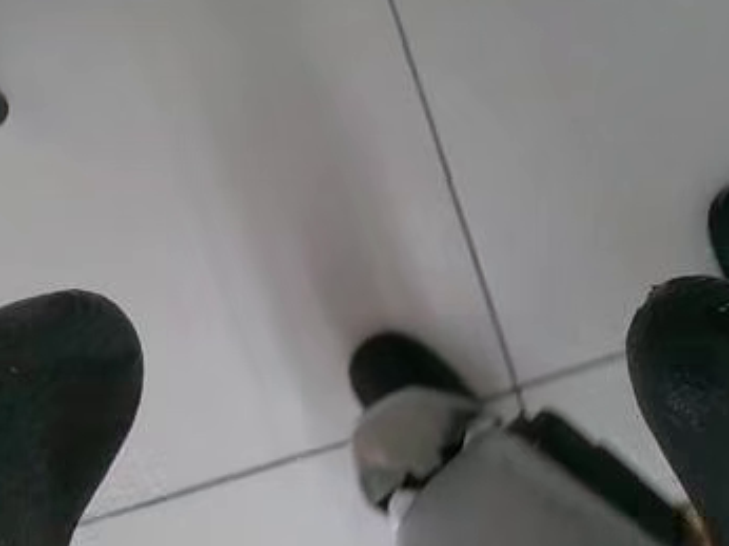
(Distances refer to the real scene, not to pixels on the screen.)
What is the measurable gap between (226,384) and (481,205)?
0.236 m

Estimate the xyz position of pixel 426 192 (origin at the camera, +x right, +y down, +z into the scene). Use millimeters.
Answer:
(47, -61, 657)

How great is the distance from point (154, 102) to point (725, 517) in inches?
24.34

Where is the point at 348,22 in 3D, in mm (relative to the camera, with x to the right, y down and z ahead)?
(-12, -191, 655)

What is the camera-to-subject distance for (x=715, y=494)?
88 mm

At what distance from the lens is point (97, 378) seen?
8.6 centimetres

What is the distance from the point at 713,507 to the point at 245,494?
0.585m

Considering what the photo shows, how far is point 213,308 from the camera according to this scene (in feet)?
2.138

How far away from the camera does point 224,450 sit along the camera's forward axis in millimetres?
645

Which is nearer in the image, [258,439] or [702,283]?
[702,283]

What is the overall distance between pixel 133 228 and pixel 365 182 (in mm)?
180

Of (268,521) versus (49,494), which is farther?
(268,521)

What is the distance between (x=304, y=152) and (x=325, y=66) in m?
0.068

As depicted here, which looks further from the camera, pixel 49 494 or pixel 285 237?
pixel 285 237

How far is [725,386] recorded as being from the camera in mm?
83

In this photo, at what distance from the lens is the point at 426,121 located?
65.6 centimetres

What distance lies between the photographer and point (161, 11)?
2.140 feet

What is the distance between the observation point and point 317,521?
64.2 cm

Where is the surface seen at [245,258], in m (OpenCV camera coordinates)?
(-0.091, -0.012, 0.654)

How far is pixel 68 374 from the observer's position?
8.0 centimetres

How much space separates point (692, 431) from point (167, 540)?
0.603 m
